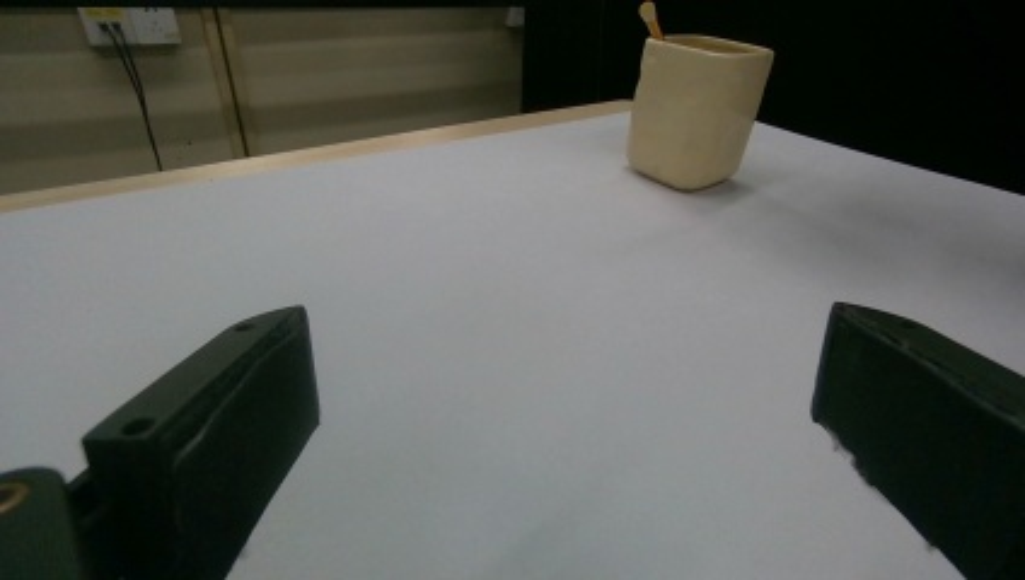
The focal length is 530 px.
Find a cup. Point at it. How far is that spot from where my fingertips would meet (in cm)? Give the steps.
Where the fingertips would meet: pixel (557, 325), depth ≈ 11.4 cm
Cup: pixel (702, 71), depth ≈ 38.9 cm
Ahead = object depth − fingertip depth = 38.9 − 11.4 = 27.5 cm
Right of the fingertips ≈ 13.1 cm
Down from the fingertips ≈ -17.1 cm
Straight-line distance = √(ahead² + right² + down²) = √(27.5² + 13.1² + (-17.1)²) = 34.9 cm
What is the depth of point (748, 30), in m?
1.132
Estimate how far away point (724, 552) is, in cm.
17.9
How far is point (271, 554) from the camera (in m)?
0.168
